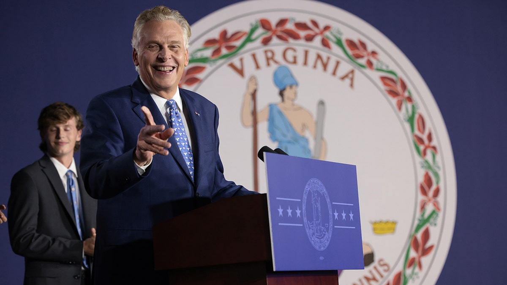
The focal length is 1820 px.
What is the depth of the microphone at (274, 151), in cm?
476.4
